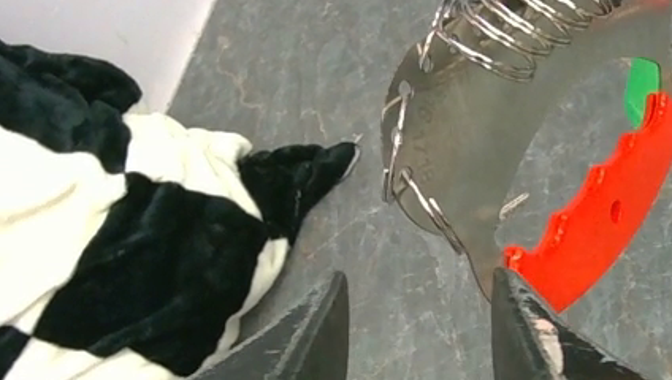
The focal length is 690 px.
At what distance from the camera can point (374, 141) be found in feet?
2.297

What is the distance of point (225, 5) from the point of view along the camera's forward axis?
3.376ft

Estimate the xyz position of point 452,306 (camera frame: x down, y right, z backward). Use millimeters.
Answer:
(94, 95, -547)

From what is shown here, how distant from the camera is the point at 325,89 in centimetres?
79.1

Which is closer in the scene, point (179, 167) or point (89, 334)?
point (89, 334)

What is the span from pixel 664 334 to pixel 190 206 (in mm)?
388

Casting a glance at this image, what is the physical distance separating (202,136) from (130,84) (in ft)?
0.266

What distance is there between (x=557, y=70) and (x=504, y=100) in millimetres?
20

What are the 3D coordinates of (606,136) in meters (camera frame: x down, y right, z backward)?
(-0.044, 0.224, -0.544)

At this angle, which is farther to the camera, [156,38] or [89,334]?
[156,38]

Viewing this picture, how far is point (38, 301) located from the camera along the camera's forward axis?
53.7cm

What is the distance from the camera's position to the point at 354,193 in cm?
67.6

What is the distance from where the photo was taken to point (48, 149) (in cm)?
56.5

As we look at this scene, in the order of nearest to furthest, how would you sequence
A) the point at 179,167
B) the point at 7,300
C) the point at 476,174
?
1. the point at 476,174
2. the point at 7,300
3. the point at 179,167

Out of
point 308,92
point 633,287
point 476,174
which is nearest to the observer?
point 476,174

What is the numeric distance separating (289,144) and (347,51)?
0.157m

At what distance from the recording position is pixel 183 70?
101.6 cm

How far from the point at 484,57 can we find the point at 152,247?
47.0 cm

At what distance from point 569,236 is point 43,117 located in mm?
505

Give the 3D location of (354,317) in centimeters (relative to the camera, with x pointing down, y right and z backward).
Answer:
(11.1, 1.7, -59.7)

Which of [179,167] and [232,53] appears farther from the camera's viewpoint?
[232,53]

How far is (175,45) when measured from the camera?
3.347 feet

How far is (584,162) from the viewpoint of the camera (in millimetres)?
540
